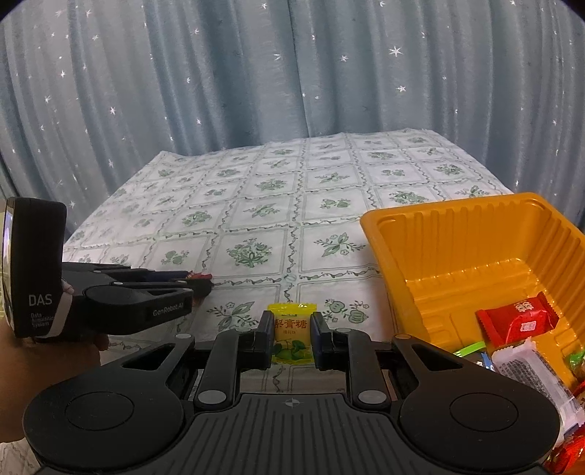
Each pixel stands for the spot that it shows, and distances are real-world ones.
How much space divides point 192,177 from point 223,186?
0.395 ft

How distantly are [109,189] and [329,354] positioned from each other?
1009 millimetres

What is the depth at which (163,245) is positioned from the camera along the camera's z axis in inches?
14.00

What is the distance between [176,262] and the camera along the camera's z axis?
0.32 meters

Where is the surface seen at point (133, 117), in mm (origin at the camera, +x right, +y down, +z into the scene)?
(-485, -416, 664)

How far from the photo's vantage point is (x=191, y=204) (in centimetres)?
44.3

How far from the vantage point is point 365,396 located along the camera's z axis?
2.23 inches

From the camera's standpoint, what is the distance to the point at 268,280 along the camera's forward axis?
0.895 feet

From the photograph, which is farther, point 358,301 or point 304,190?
point 304,190

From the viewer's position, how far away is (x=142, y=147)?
0.73 metres

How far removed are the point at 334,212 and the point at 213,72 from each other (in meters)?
0.59

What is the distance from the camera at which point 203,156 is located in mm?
686

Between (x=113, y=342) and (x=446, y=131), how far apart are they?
2.952 feet

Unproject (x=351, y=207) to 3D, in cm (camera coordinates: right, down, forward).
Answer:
(7.7, -5.9, 34.7)

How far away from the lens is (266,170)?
0.50 meters

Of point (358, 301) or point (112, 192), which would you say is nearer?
point (358, 301)

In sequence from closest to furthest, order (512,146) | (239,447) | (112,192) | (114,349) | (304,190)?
(239,447) → (114,349) → (304,190) → (512,146) → (112,192)
